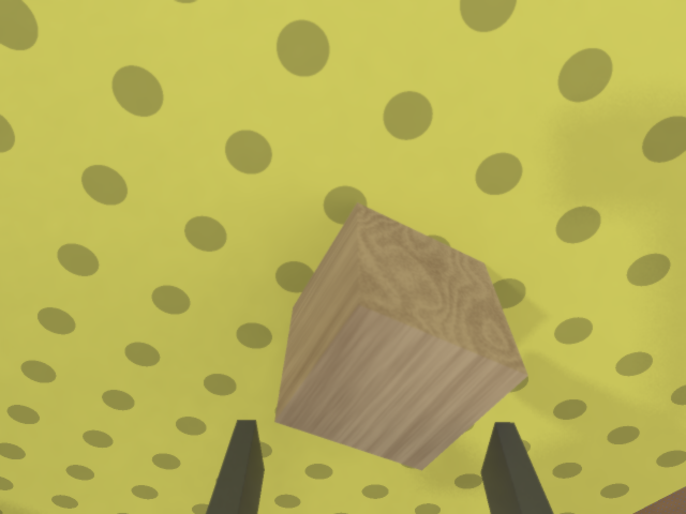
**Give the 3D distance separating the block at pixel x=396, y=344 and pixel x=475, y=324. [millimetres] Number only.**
23

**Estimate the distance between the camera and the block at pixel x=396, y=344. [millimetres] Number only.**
102

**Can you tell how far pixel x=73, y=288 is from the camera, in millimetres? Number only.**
152

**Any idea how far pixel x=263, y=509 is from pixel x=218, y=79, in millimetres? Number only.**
200

